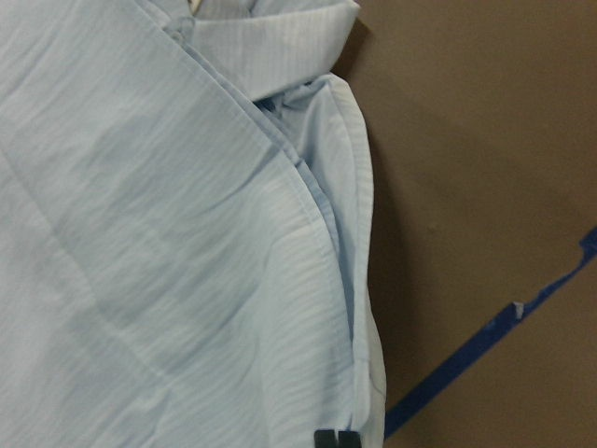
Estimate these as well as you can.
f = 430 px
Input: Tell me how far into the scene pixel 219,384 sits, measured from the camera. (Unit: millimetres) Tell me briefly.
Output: From the viewpoint of this photo, pixel 219,384 is 258mm away.
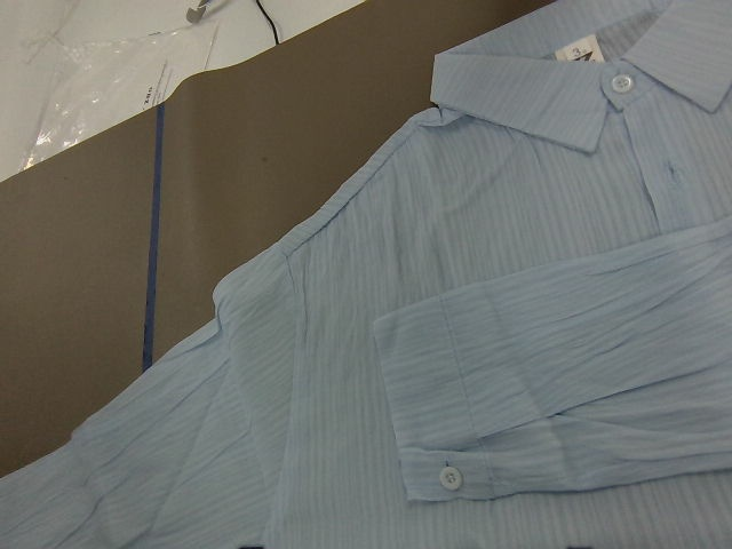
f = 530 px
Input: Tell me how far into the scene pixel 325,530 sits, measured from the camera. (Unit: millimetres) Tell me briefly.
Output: From the viewpoint of this photo, pixel 325,530 is 318mm away.
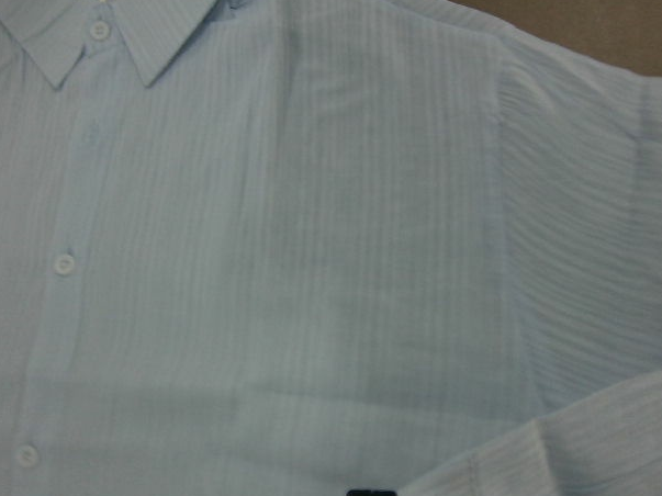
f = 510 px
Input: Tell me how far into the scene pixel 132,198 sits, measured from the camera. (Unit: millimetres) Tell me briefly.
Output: From the viewpoint of this photo, pixel 132,198 is 297mm away.
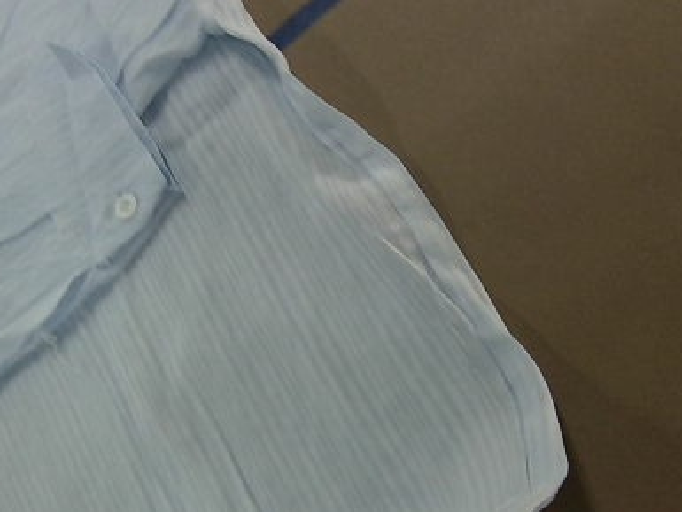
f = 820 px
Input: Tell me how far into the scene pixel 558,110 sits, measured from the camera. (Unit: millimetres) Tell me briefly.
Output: From the viewpoint of this photo, pixel 558,110 is 314mm away.
